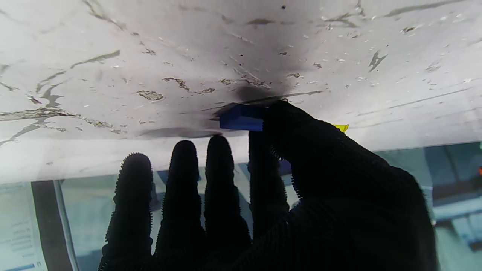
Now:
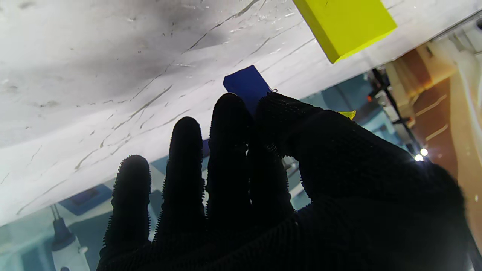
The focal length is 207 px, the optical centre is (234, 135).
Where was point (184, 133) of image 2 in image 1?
moved
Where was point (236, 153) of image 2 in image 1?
moved
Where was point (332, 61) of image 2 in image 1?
moved
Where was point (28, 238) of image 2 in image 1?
hidden
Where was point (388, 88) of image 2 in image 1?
out of view
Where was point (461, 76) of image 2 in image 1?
out of view
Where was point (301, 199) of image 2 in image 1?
hidden
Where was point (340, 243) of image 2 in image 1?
on the gripper
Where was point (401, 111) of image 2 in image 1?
out of view
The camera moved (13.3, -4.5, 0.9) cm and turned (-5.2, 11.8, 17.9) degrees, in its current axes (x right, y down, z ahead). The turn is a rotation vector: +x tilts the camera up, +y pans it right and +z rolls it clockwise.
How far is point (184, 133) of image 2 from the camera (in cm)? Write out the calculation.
Same point in image 1: it moved, so can't triangulate
Depth by eye: about 11.3 cm
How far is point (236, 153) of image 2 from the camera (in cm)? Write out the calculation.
Same point in image 1: it moved, so can't triangulate
Depth by eye: about 10.4 cm
